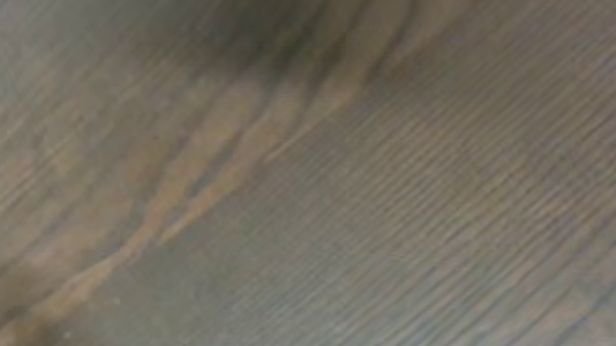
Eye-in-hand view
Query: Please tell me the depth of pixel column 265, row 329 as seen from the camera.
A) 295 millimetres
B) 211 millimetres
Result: A
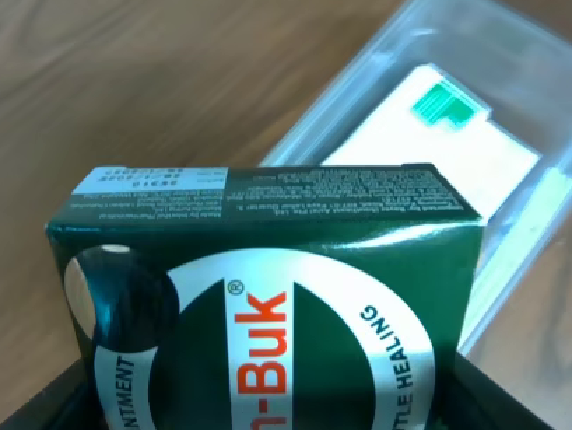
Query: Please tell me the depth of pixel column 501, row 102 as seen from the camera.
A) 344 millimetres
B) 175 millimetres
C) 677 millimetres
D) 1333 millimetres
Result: A
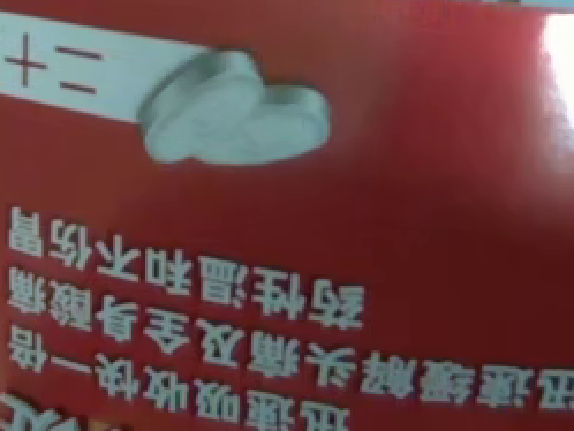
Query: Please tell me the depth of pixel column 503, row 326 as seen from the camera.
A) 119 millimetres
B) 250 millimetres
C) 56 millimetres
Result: C
